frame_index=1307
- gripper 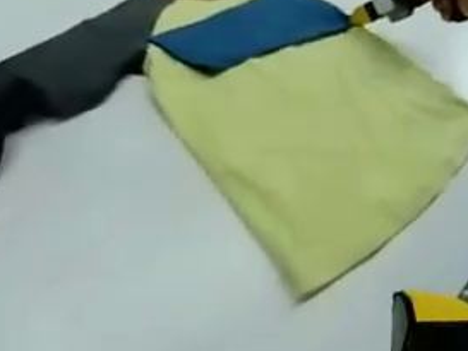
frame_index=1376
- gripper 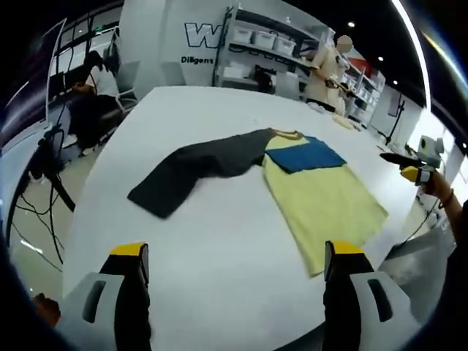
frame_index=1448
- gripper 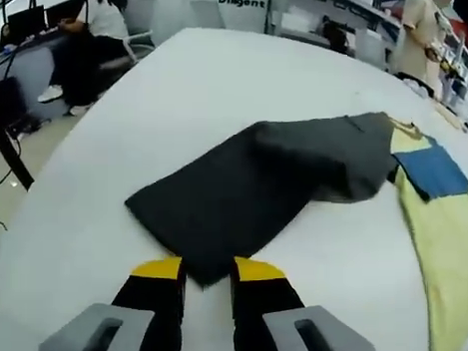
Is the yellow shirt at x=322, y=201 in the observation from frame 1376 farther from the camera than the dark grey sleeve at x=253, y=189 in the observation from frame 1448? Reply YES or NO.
YES

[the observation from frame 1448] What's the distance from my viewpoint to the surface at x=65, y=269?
3.9 inches

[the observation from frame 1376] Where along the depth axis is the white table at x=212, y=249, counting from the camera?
7.3 inches

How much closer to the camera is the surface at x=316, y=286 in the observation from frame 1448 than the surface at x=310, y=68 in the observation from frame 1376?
42.5 inches

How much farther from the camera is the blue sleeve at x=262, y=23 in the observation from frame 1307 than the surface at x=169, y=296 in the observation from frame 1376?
12.0 inches

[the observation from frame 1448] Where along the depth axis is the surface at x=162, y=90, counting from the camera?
11.1 inches

